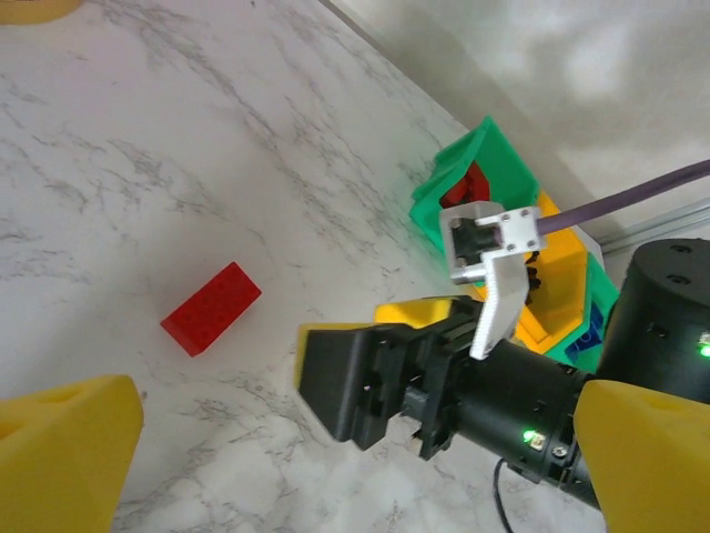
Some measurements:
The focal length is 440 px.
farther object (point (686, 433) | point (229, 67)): Point (229, 67)
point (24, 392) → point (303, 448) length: 17.8 centimetres
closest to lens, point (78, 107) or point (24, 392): Point (24, 392)
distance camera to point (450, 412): 21.4 centimetres
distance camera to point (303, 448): 32.0 centimetres
